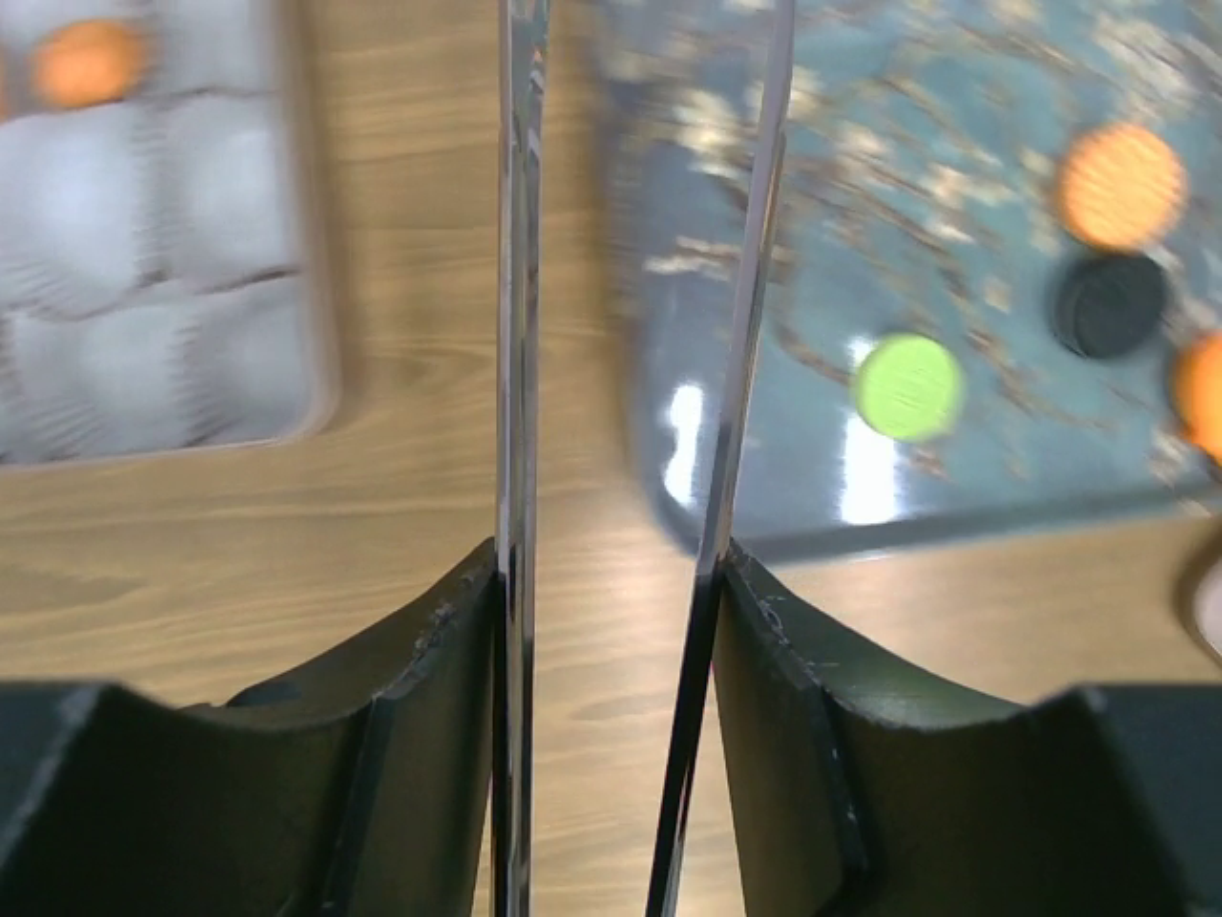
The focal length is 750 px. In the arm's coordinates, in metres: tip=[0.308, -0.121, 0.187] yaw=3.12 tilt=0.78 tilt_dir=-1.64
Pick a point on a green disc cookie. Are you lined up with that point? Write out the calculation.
Green disc cookie: at (909, 381)
Spot straight below the gripper: (597, 463)
Gap right in the image ≈ 0.131 m
Gap up in the image ≈ 0.034 m
Image right, in the arm's axes = (cos(yaw), sin(yaw)) = (cos(3.12), sin(3.12)) = (-1.000, 0.022)
Image up, in the arm's axes = (-sin(yaw), cos(yaw)) = (-0.022, -1.000)
Move = gap right × image right + gap up × image up = 0.131 × (-1.000, 0.022) + 0.034 × (-0.022, -1.000) = (-0.132, -0.031) m
Goal = tip + move = (0.308, -0.121) + (-0.132, -0.031) = (0.176, -0.152) m
Length of the move = √((-0.132)² + (-0.031)²) = 0.136 m
Lined up (within 0.02 m)? 0.136 ≥ 0.02, so no
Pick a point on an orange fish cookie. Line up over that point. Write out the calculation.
Orange fish cookie: at (1121, 190)
Spot straight below the gripper: (597, 463)
Gap right in the image ≈ 0.216 m
Gap up in the image ≈ 0.111 m
Image right, in the arm's axes = (cos(yaw), sin(yaw)) = (cos(3.12), sin(3.12)) = (-1.000, 0.022)
Image up, in the arm's axes = (-sin(yaw), cos(yaw)) = (-0.022, -1.000)
Move = gap right × image right + gap up × image up = 0.216 × (-1.000, 0.022) + 0.111 × (-0.022, -1.000) = (-0.218, -0.106) m
Goal = tip + move = (0.308, -0.121) + (-0.218, -0.106) = (0.090, -0.227) m
Length of the move = √((-0.218)² + (-0.106)²) = 0.242 m
Lined up before moving (within 0.02 m)? 0.242 ≥ 0.02, so no
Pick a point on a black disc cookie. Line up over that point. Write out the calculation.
Black disc cookie: at (1114, 297)
Spot straight below the gripper: (597, 463)
Gap right in the image ≈ 0.218 m
Gap up in the image ≈ 0.069 m
Image right, in the arm's axes = (cos(yaw), sin(yaw)) = (cos(3.12), sin(3.12)) = (-1.000, 0.022)
Image up, in the arm's axes = (-sin(yaw), cos(yaw)) = (-0.022, -1.000)
Move = gap right × image right + gap up × image up = 0.218 × (-1.000, 0.022) + 0.069 × (-0.022, -1.000) = (-0.220, -0.064) m
Goal = tip + move = (0.308, -0.121) + (-0.220, -0.064) = (0.088, -0.185) m
Length of the move = √((-0.220)² + (-0.064)²) = 0.229 m
Lined up before moving (within 0.02 m)? 0.229 ≥ 0.02, so no
